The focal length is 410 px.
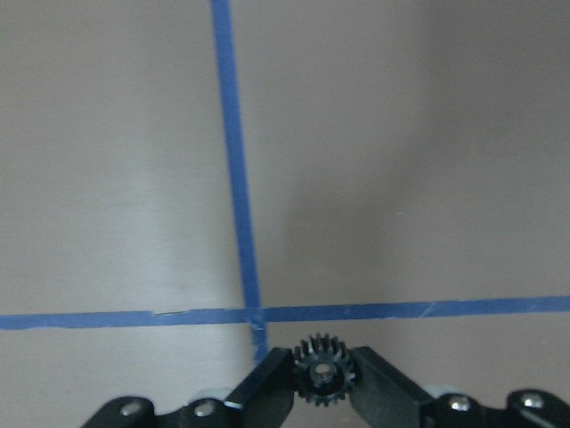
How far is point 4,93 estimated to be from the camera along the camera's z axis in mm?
234

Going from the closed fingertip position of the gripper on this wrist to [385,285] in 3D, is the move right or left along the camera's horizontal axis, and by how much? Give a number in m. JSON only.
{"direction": "right", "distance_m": 0.046}

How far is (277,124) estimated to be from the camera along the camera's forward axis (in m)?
0.23

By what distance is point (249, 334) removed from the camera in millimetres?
256

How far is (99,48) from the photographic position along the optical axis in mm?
227

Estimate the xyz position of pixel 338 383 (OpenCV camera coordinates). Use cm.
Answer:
(1.5, 5.0, 12.3)

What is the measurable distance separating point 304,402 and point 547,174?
0.648ft

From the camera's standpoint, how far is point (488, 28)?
21.7 centimetres

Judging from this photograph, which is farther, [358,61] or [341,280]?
[341,280]

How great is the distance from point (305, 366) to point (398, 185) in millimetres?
130

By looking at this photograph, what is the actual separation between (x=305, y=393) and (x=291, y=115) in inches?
6.15

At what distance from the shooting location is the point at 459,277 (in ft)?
0.80

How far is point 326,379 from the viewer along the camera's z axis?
0.14 metres

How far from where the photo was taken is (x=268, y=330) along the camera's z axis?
25.5cm

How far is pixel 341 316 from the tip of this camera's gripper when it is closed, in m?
0.09

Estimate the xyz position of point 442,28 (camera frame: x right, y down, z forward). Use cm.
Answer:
(8.2, -9.9, 21.8)

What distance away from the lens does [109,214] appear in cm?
24.5

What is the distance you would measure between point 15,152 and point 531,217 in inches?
11.81

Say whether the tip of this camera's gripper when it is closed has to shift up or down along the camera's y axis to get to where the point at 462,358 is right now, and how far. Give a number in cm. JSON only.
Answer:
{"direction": "down", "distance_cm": 3.0}

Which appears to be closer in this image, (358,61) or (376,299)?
(358,61)

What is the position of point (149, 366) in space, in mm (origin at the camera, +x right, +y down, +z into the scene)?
(-88, 96, 263)

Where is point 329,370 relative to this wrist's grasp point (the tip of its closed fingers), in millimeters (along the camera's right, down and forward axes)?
(1, -8, -29)

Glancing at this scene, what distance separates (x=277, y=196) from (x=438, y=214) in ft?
0.30

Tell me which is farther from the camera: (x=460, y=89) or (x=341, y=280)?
(x=341, y=280)

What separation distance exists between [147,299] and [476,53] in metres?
0.23
